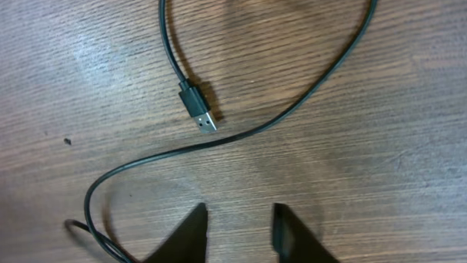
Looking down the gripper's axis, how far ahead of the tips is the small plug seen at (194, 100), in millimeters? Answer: 66
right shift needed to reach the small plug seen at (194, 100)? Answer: Nope.
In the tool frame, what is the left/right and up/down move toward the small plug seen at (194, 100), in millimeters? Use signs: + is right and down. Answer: [-29, -23]
